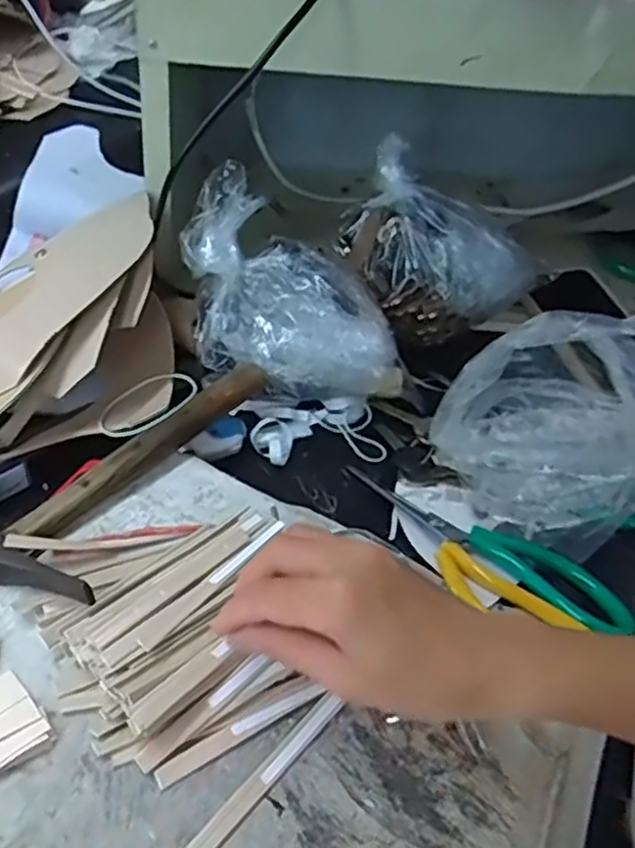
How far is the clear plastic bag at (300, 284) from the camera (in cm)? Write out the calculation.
Edge pixels: (197, 199), (400, 390)
True span ~ 20.6 cm
Span in the image = sqrt((400 - 197)**2 + (390 - 199)**2) = 279 px
Focal length ~ 710 px
Distance = focal length * true span / span in the image = 710 * 20.6 / 279 = 52.4 cm
